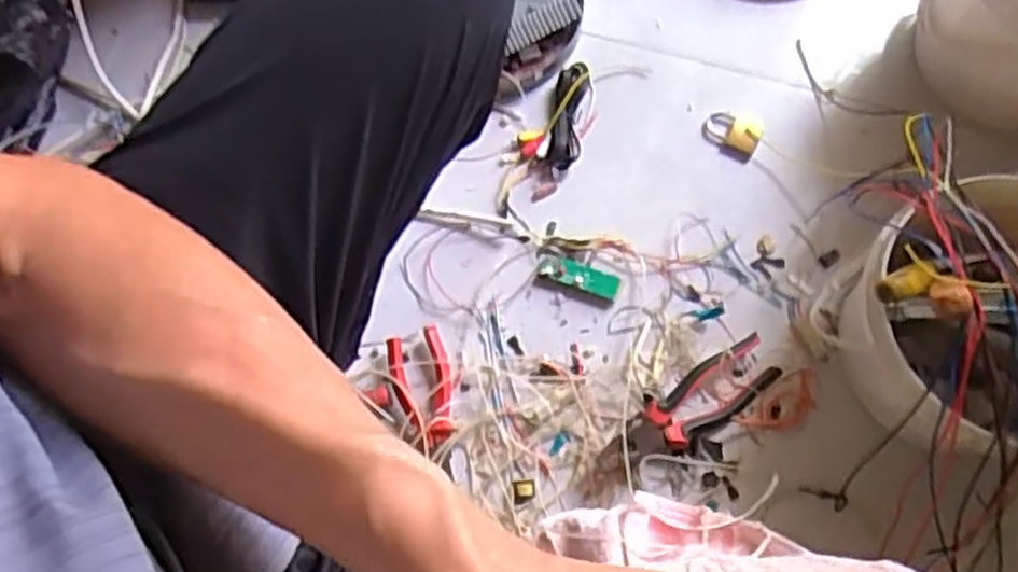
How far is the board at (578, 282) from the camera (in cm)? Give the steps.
Edge pixels: (538, 264), (618, 291)
True size parallel to the image plane ≈ 8.6 cm
Size in pixels = √((618 − 538)² + (291 − 264)²) = 84 px
Focal length ≈ 860 px
Distance = focal length × true size ÷ size in pixels = 860 × 8.6 ÷ 84 = 88.0 cm
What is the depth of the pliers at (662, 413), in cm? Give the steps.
Edge pixels: (604, 468), (777, 366)
True size parallel to the image plane ≈ 19.0 cm
Size in pixels = √((777 − 604)² + (468 − 366)²) = 201 px
Distance = focal length × true size ÷ size in pixels = 860 × 19.0 ÷ 201 = 81.3 cm
